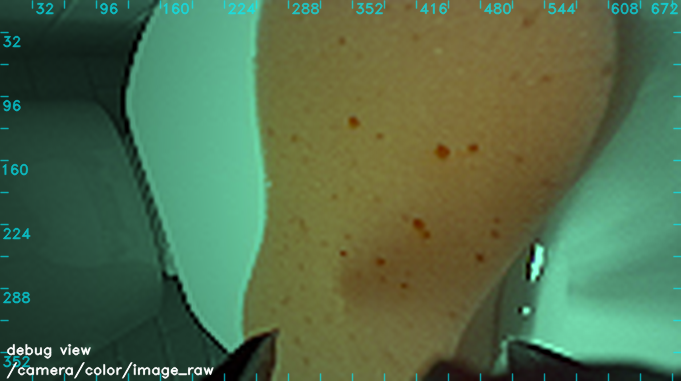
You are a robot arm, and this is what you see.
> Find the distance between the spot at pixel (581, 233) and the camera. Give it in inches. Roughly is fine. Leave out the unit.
5
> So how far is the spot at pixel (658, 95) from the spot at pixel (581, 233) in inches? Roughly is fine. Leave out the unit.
2
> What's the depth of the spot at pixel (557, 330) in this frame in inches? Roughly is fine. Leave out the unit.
6
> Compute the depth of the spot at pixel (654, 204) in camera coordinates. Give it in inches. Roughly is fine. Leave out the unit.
5
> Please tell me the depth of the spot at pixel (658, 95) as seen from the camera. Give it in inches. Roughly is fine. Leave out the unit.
4
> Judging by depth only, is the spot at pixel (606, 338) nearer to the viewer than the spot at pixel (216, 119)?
yes
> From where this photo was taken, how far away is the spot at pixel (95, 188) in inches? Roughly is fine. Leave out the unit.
18
